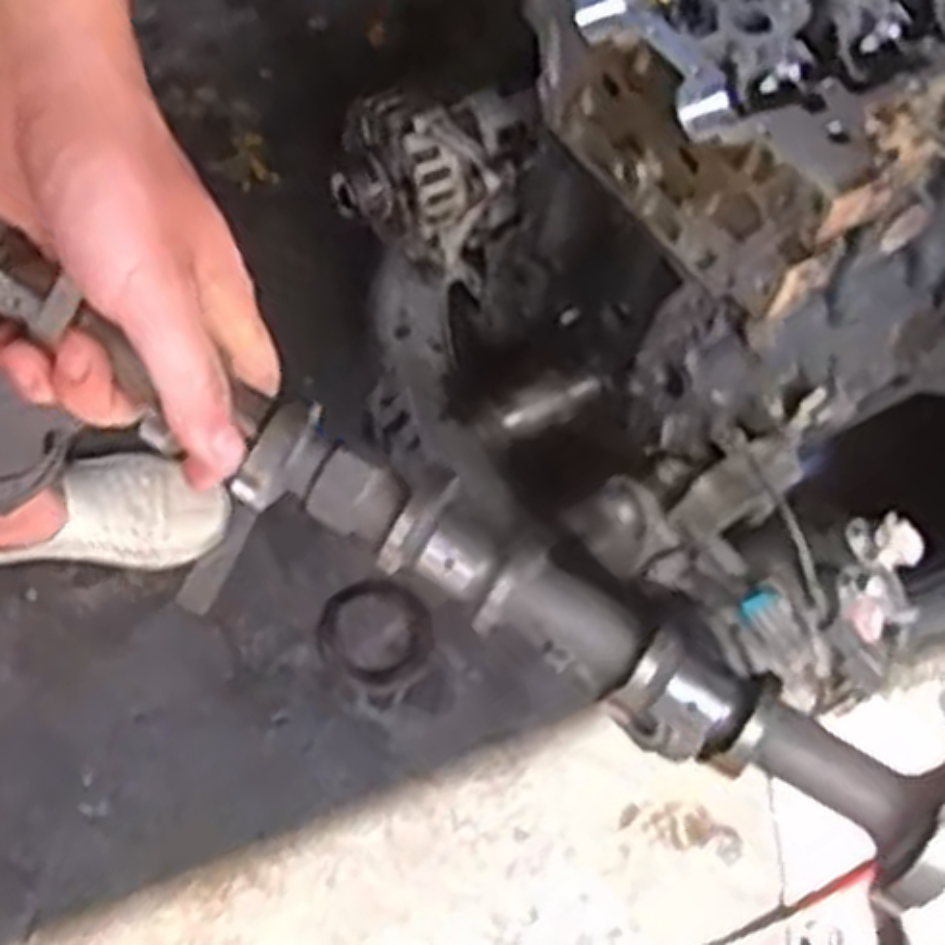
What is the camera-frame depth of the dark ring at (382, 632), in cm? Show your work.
Opposite edges: (375, 579), (375, 699)
Actual size across the line of sight ≈ 10.2 cm
Size in pixels = 699 − 579 = 120 px
Focal length ≈ 1380 px
Distance = focal length × actual size ÷ size in pixels = 1380 × 10.2 ÷ 120 = 117.3 cm
